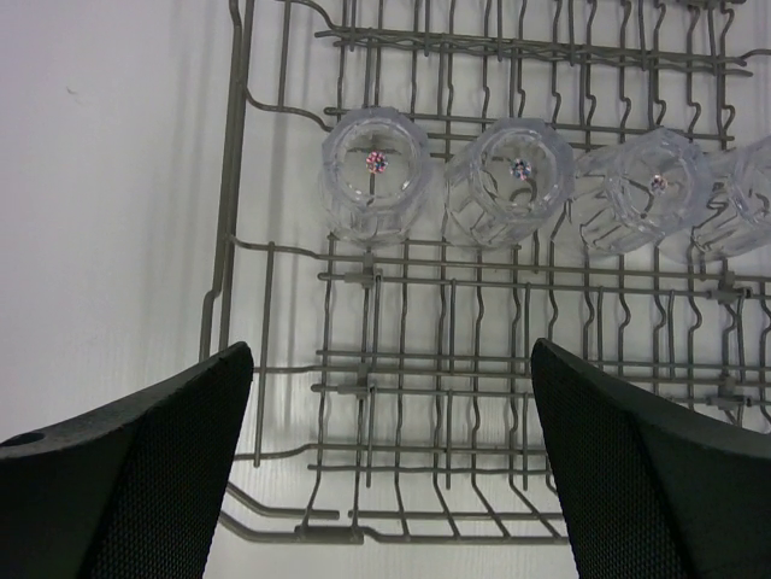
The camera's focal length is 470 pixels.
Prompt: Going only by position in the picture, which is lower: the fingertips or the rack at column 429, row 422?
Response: the rack at column 429, row 422

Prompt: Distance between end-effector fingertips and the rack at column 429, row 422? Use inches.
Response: 8.9

